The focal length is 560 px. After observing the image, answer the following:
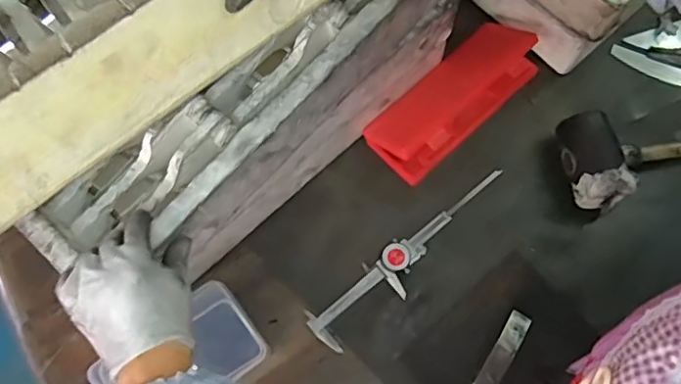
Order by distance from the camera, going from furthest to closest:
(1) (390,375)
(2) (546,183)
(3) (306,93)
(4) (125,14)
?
(2) (546,183) > (1) (390,375) > (3) (306,93) > (4) (125,14)

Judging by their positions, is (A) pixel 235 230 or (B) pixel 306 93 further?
(A) pixel 235 230

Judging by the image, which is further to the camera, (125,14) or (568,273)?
(568,273)

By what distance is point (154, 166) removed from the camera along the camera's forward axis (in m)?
0.542

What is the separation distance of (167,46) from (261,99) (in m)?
0.217

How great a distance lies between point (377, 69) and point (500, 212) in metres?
0.273

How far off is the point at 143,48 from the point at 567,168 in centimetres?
59.1

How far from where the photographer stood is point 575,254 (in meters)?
0.746

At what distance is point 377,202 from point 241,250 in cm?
19.8

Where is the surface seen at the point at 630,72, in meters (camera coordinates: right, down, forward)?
(0.434, -0.179, 0.836)

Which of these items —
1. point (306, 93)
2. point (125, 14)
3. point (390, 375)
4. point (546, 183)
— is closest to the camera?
point (125, 14)

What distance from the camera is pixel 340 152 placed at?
776 mm

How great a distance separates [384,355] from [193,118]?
0.382 metres

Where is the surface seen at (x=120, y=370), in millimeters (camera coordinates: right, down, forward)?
(-163, 132, 413)

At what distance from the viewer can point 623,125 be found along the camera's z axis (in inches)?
32.15

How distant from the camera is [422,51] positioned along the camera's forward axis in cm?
70.6

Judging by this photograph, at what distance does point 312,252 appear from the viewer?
2.592ft

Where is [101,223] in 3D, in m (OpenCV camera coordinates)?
(-0.228, 0.030, 0.533)

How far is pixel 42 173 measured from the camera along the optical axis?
360 mm

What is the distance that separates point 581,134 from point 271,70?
438 millimetres

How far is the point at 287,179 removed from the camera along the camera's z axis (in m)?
0.719

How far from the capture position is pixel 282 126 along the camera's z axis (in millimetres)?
531
